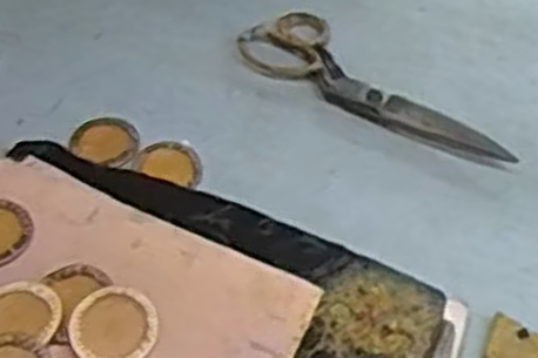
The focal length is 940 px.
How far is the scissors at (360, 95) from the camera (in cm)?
71.7
